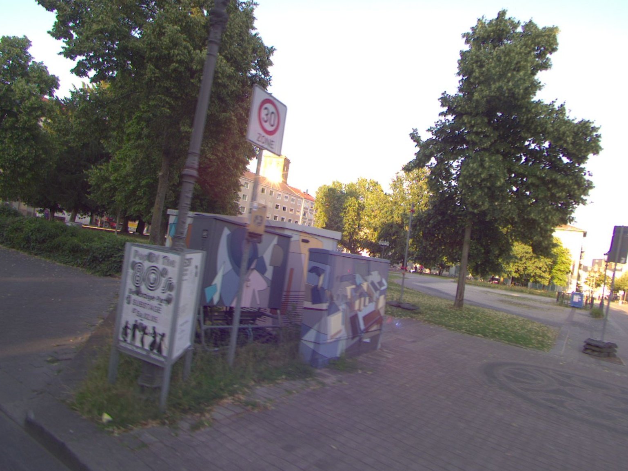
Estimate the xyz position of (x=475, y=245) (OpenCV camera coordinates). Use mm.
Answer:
(5494, 330, 13444)

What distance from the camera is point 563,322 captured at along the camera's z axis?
1602 cm

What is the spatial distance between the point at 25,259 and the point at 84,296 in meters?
6.14

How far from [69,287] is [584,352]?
11629mm

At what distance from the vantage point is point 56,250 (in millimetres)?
13294

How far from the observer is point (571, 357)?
26.7ft

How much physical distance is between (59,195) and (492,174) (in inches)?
1445

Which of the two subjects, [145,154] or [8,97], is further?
[8,97]

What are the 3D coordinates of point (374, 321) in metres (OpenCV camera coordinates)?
(0.93, 1.25, 6.04)

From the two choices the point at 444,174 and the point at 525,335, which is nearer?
the point at 525,335

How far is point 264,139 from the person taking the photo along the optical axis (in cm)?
446

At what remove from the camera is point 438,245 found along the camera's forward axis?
14.3m

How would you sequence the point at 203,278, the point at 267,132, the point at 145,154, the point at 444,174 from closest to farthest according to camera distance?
the point at 203,278 < the point at 267,132 < the point at 444,174 < the point at 145,154

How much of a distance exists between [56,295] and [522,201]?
12.1m

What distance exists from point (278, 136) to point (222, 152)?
1279 cm

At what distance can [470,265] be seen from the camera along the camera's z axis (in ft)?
42.3

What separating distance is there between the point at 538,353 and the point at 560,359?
41cm

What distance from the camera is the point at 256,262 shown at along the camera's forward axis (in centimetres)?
528

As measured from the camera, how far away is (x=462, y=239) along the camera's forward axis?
45.2ft

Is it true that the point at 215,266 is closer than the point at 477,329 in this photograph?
Yes

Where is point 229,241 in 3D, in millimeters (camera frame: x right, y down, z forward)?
(-1020, 66, 4957)

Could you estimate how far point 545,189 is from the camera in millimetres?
11811

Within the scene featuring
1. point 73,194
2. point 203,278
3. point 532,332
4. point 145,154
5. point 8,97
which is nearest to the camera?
point 203,278
